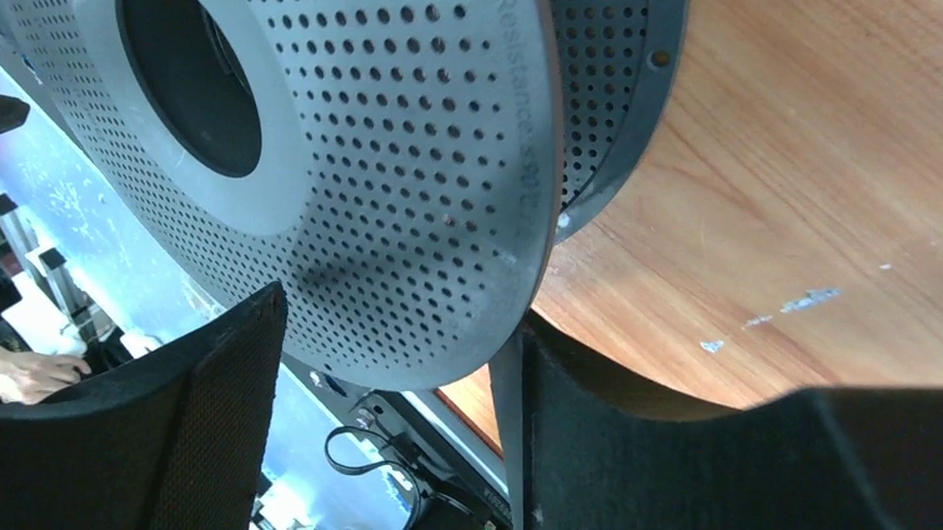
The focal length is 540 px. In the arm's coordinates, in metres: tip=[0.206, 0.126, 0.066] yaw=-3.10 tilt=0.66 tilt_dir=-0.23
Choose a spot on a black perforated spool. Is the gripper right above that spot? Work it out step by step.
Black perforated spool: pixel (389, 210)
Going straight down, the gripper lands at: (387, 297)
Gap right in the image ≈ 0.014 m
Gap up in the image ≈ 0.046 m
Image right, in the arm's axes = (cos(yaw), sin(yaw)) = (cos(-3.10), sin(-3.10)) = (-0.999, -0.042)
Image up, in the arm's axes = (-sin(yaw), cos(yaw)) = (0.042, -0.999)
Move = gap right × image right + gap up × image up = 0.014 × (-0.999, -0.042) + 0.046 × (0.042, -0.999) = (-0.012, -0.047) m
Goal = tip + move = (0.206, 0.126) + (-0.012, -0.047) = (0.194, 0.079) m
Distance to move = √((-0.012)² + (-0.047)²) = 0.049 m
Lined up (within 0.02 m)? 0.049 ≥ 0.02, so no
